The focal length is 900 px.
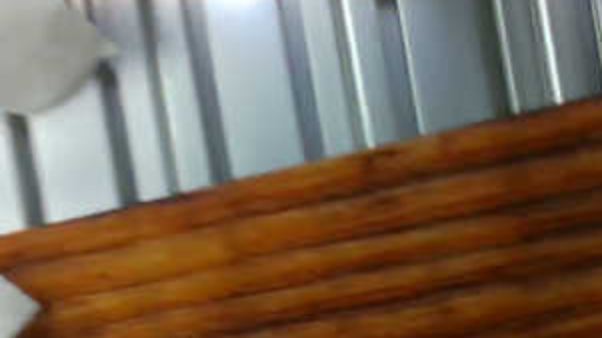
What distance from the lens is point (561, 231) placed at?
0.368 meters

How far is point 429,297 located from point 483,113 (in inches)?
3.10

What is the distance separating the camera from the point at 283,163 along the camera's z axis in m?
0.373

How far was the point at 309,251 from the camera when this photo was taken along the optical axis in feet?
1.214

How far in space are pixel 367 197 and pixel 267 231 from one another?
44 millimetres

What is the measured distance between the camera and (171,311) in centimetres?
37.1

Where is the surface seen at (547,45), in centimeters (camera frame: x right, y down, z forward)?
(10.1, -5.1, 37.2)

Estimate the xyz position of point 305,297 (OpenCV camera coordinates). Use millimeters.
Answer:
(2, 53, 370)

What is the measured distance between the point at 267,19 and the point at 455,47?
0.078 metres

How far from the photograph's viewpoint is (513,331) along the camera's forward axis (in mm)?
367

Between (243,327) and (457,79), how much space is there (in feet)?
0.442

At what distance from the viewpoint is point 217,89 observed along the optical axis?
1.231ft

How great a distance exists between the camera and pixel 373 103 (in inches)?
14.68

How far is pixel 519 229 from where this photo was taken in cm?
36.8

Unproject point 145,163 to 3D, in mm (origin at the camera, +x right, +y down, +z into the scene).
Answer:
(-65, -2, 375)

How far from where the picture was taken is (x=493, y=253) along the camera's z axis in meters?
0.368

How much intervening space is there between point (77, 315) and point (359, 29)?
0.166m

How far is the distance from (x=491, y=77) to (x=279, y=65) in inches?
3.44
